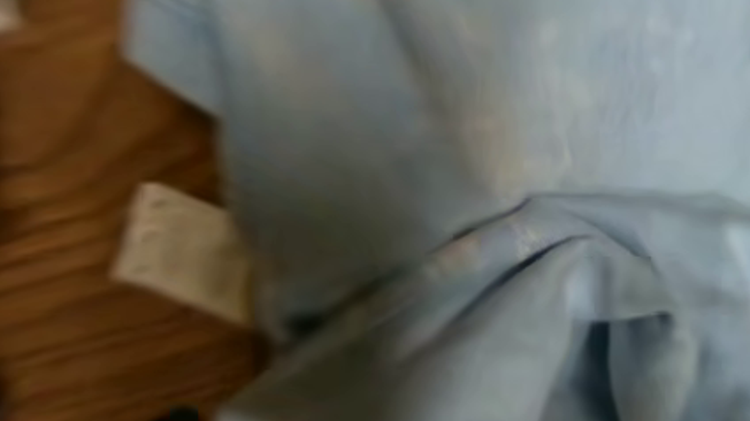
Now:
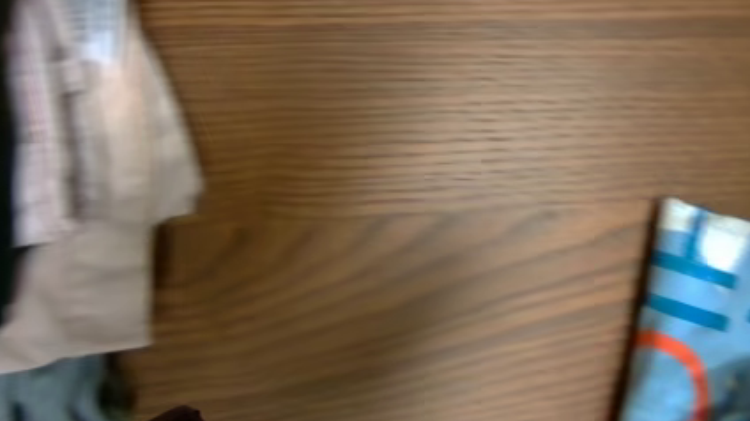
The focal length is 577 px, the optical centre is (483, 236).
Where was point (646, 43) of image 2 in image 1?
out of view
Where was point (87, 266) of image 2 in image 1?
out of view
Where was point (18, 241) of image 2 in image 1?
out of view
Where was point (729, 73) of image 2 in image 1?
out of view
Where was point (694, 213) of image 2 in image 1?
out of view
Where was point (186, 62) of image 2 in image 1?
out of view
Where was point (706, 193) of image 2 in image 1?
out of view
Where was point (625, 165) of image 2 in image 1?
out of view
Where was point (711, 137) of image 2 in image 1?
out of view
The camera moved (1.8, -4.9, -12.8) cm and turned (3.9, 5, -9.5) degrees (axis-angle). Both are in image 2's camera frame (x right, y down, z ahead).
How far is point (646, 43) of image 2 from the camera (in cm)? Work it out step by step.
In image 1: out of view, so can't triangulate
Depth ≈ 28.3 cm
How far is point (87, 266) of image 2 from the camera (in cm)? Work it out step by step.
In image 1: out of view, so can't triangulate
Depth ≈ 22.1 cm
